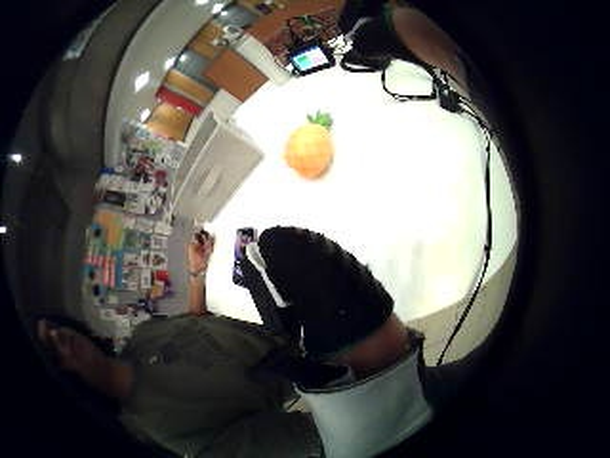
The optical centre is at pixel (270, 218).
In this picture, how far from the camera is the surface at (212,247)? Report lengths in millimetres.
about 489 millimetres
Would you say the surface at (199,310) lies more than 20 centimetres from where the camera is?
yes
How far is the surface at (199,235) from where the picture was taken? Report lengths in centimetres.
about 46.8 centimetres
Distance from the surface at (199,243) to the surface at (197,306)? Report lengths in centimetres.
about 24.4 centimetres
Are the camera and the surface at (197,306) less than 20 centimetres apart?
no
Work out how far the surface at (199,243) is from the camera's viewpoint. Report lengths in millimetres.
about 459 millimetres
